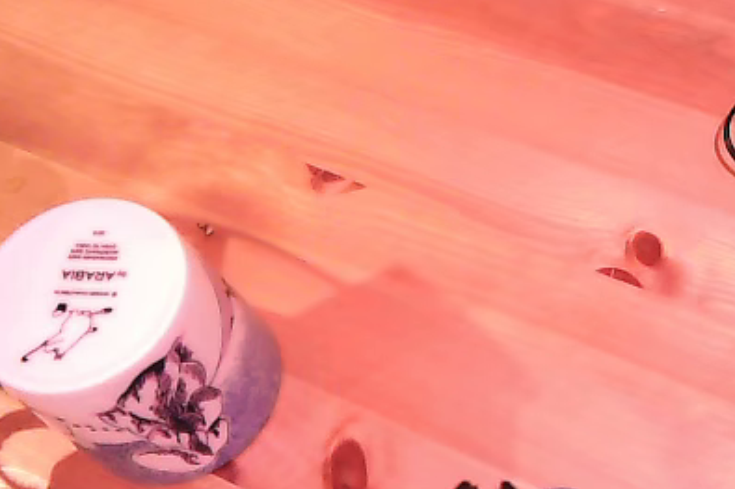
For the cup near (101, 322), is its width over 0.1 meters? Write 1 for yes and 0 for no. 0
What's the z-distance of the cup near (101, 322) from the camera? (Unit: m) 0.267 meters or so.
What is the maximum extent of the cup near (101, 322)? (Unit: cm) I'd say 10.9 centimeters.
